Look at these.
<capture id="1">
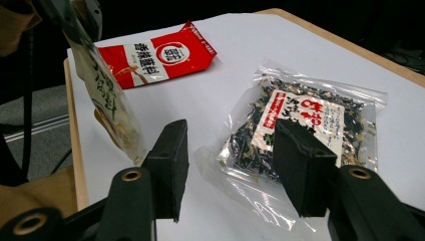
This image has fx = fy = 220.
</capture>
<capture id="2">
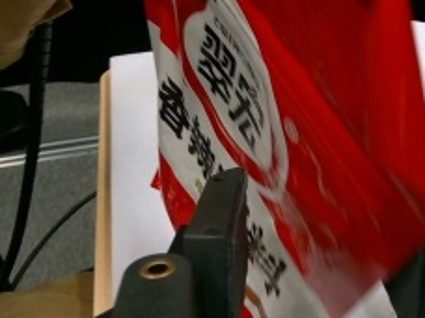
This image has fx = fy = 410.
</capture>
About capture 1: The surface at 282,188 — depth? 22.8 centimetres
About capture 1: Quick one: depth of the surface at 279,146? 9.4 centimetres
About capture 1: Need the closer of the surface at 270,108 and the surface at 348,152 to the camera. the surface at 348,152
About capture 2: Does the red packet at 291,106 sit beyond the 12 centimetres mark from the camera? no
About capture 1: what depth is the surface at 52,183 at 31.1 centimetres
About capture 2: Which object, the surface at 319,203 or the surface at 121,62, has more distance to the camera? the surface at 121,62
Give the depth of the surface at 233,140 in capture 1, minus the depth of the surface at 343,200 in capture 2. 18.3 centimetres
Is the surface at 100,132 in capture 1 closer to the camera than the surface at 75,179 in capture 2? yes
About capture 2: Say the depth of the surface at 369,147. 6.7 centimetres
